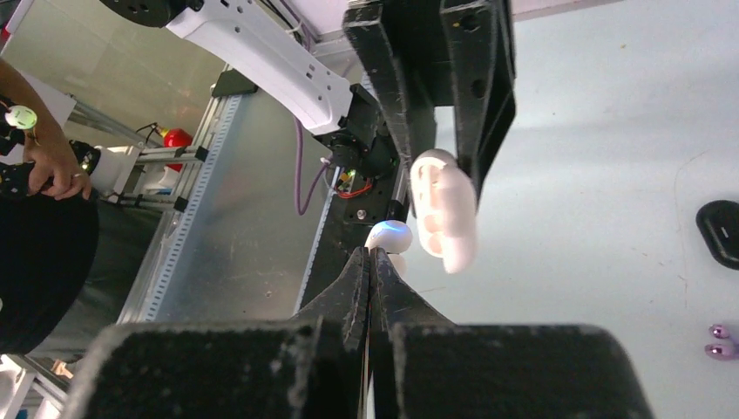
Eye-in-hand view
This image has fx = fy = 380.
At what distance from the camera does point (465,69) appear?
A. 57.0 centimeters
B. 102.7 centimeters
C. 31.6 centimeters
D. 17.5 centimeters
D. 17.5 centimeters
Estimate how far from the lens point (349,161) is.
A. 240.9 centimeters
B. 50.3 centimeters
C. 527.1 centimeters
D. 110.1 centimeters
B. 50.3 centimeters
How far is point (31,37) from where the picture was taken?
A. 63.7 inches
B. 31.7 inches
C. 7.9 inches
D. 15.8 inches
A. 63.7 inches
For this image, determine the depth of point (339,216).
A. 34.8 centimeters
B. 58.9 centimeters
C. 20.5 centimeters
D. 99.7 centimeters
B. 58.9 centimeters
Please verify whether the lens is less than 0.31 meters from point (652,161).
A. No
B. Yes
A. No
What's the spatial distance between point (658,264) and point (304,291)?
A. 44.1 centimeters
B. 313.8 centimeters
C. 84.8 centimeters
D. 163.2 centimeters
A. 44.1 centimeters
